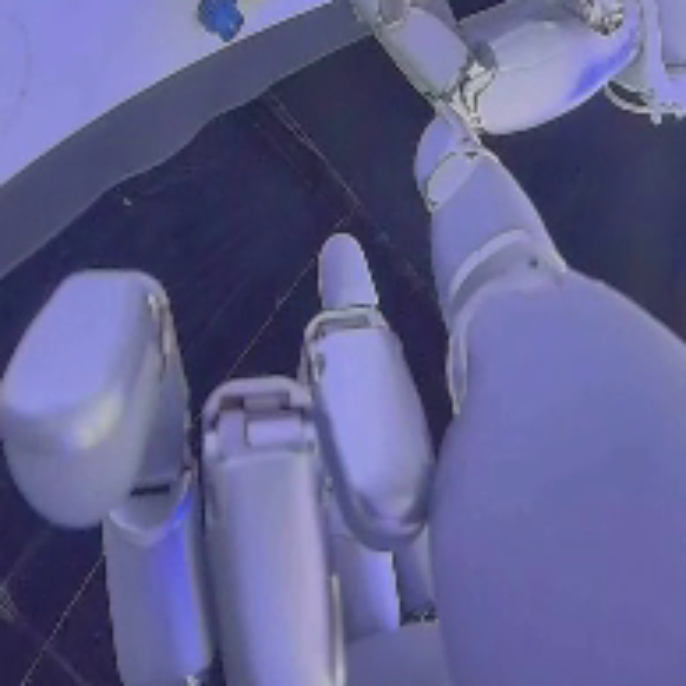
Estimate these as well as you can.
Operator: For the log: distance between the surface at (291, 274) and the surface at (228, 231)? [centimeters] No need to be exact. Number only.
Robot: 13
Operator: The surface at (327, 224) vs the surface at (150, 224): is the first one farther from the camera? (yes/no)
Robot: Yes
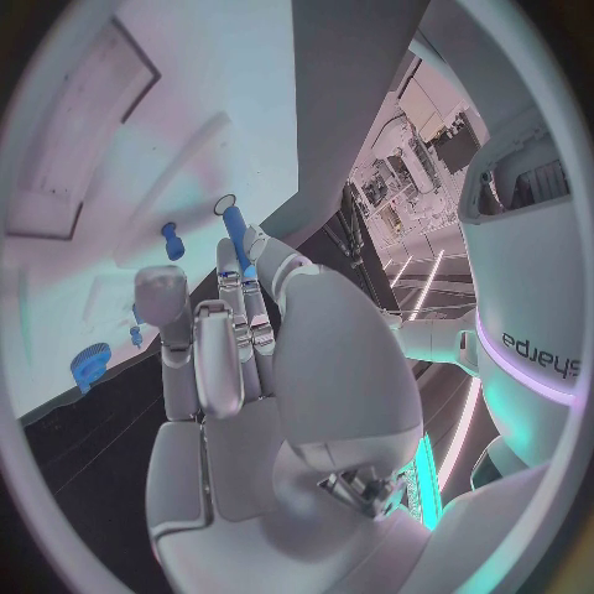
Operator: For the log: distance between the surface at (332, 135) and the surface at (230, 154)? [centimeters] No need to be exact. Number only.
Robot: 13
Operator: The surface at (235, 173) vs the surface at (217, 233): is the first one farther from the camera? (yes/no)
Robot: No
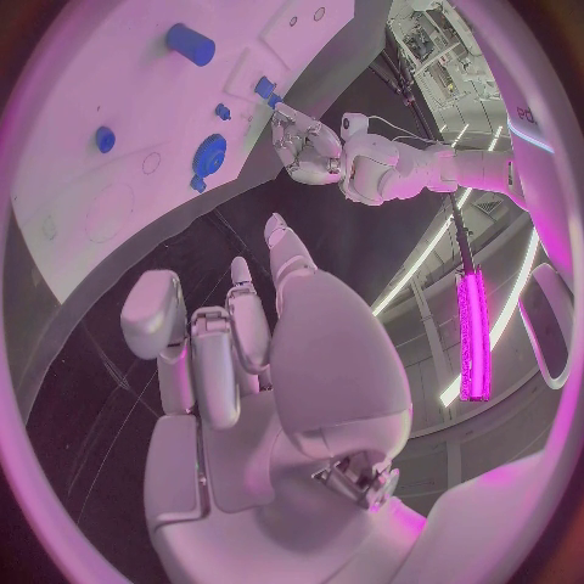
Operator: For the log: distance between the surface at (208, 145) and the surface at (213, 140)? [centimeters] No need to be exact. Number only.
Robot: 1
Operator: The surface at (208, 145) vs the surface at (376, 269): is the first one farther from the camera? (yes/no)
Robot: No
